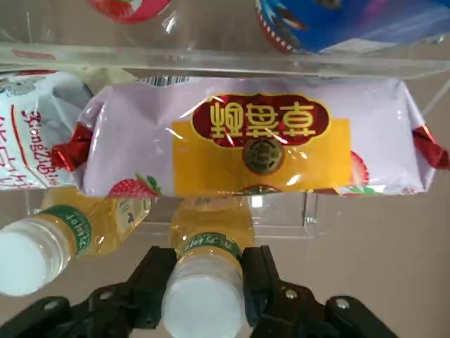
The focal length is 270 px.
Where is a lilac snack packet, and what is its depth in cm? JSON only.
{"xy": [253, 144], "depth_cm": 12.3}
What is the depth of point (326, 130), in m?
0.123
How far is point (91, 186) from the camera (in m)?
0.122
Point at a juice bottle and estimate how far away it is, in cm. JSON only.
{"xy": [207, 278], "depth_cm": 10.7}
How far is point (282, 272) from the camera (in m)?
0.327
